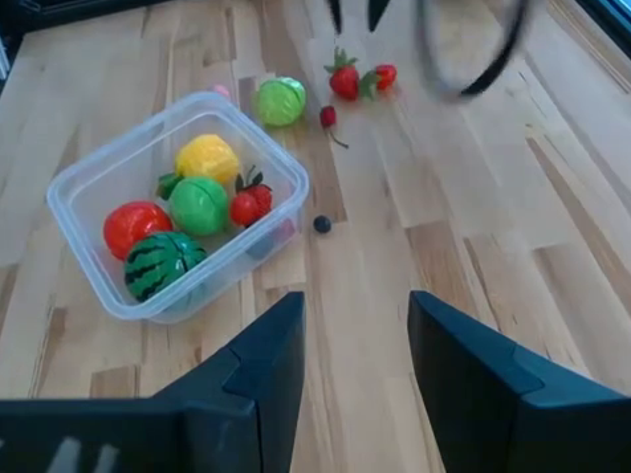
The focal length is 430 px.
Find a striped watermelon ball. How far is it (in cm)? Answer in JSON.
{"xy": [158, 259], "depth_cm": 31.8}
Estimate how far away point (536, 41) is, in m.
0.490
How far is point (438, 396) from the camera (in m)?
0.085
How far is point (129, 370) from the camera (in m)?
0.335
